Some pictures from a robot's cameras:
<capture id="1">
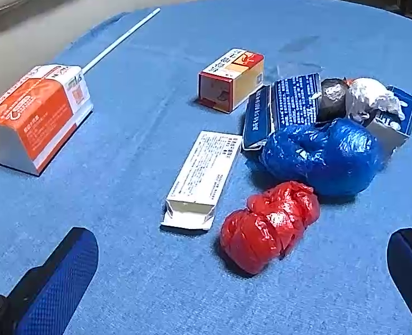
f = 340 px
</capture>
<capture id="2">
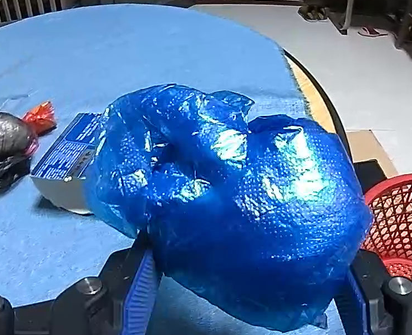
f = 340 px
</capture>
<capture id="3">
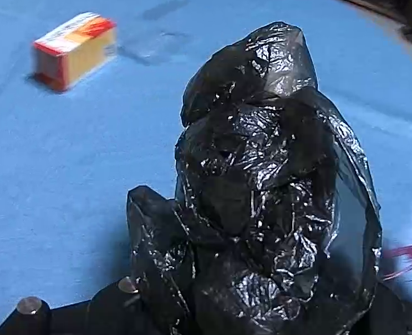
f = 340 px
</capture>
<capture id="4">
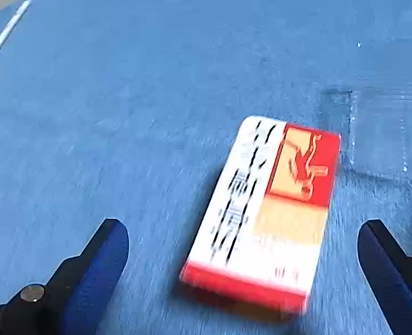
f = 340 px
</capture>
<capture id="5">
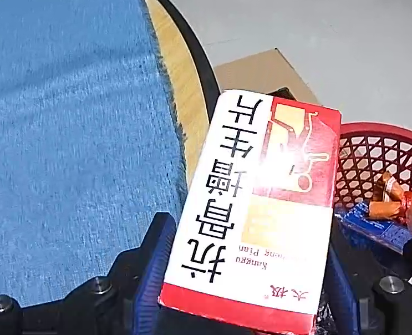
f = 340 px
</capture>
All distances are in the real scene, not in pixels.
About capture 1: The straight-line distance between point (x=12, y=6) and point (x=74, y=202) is 16.6 inches.
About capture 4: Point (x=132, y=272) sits 6.6 inches from the camera.
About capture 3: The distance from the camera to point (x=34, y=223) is 8.9 inches.
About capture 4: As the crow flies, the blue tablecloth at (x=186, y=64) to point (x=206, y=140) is 3.1 inches.
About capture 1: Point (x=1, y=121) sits 13.0 inches from the camera.
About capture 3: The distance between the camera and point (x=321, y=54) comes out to 16.6 inches.
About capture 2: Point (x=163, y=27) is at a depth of 21.9 inches.
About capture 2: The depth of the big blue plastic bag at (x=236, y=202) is 3.4 inches.
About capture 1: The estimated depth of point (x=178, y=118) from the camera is 16.5 inches.
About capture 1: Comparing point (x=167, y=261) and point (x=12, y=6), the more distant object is point (x=12, y=6).
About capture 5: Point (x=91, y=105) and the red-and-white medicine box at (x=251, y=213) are 7.0 inches apart.
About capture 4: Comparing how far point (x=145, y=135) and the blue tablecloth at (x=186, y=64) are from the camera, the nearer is point (x=145, y=135).
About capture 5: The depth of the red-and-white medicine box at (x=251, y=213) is 4.1 inches.
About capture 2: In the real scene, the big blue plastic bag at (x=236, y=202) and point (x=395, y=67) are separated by 78.1 inches, point to point.
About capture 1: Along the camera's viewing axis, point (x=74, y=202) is 13.1 inches out.
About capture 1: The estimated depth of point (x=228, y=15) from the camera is 26.8 inches.
